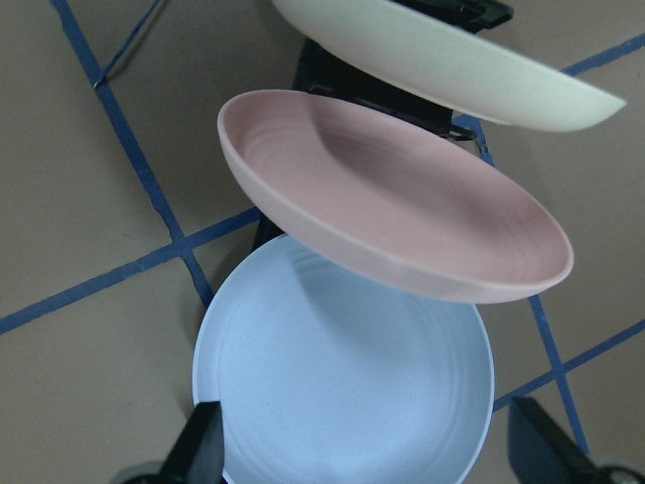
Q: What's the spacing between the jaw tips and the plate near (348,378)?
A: 188 millimetres.
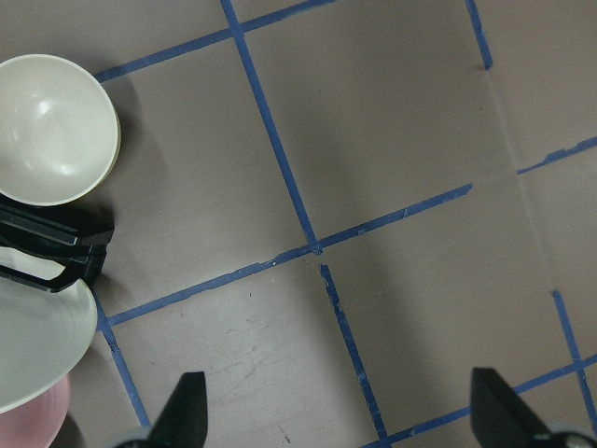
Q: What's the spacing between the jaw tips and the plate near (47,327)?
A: 344 millimetres.
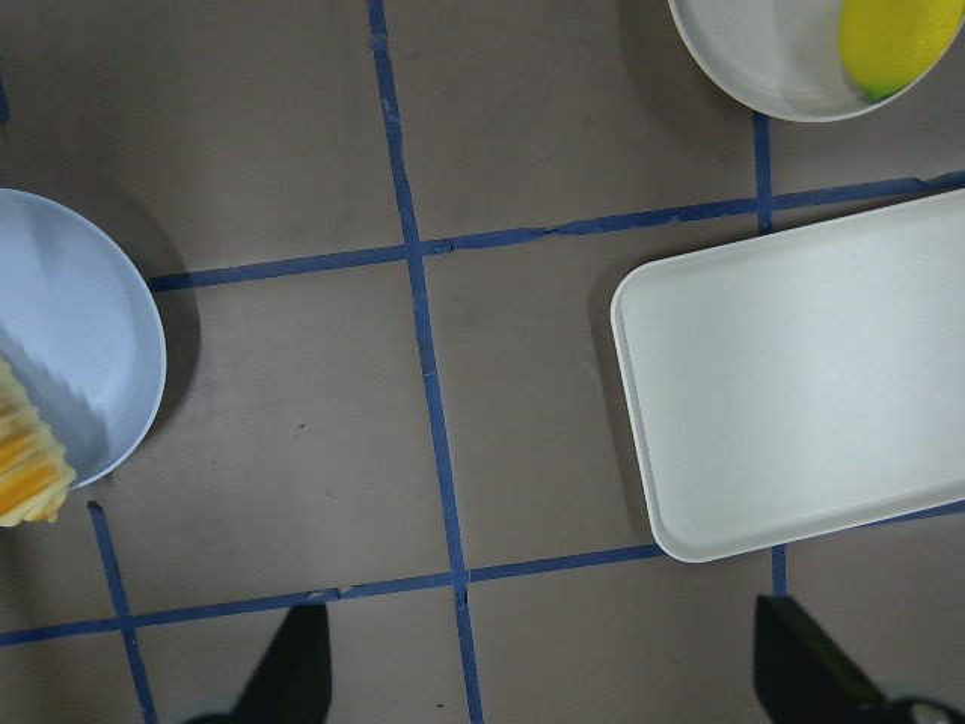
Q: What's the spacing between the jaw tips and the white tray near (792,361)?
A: 392 millimetres.
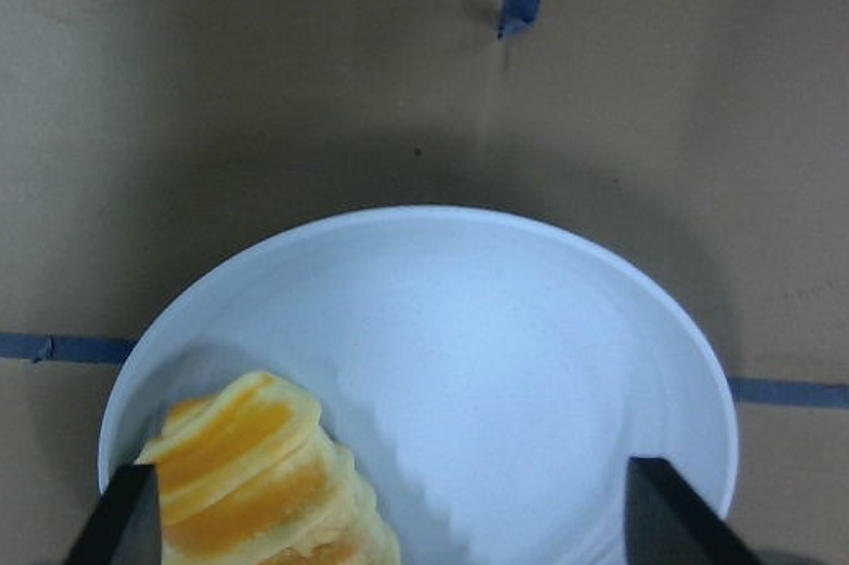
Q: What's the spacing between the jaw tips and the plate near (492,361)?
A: 97 millimetres.
